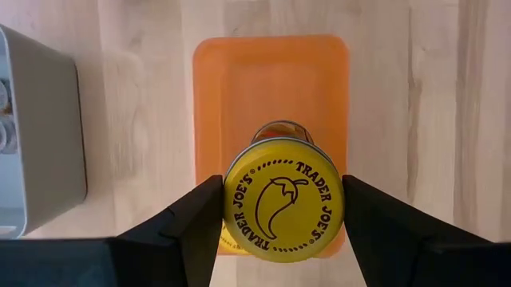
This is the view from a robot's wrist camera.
between the yellow lid near (284, 194) and the orange tray near (268, 79) which is further from camera
The orange tray.
Planning a pinch grasp on the yellow lid near (284, 194): how wide is it? Give it in centimetres.
4.4 cm.
